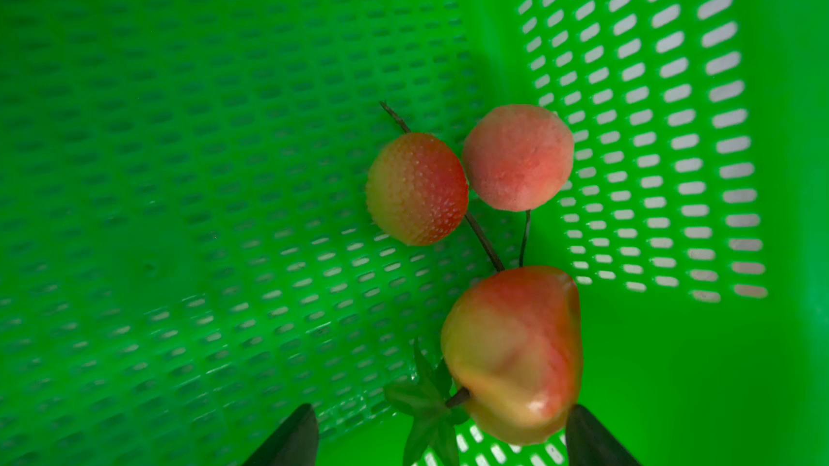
For the TCP to reach the basket @ column 794, row 204, what translation is needed in the TCP frame in centimeters? Just the number. Count right and up and forward as positive.
+9.6, +5.6, +2.0
What side-to-side motion aligns the claw with the pear @ column 512, row 354 in centimeters? Just the number. Count right as positive.
+2.3
Along the gripper's pointing direction, would the pear @ column 512, row 354 lie beyond a 3.2 cm advance? Answer yes or no.
no
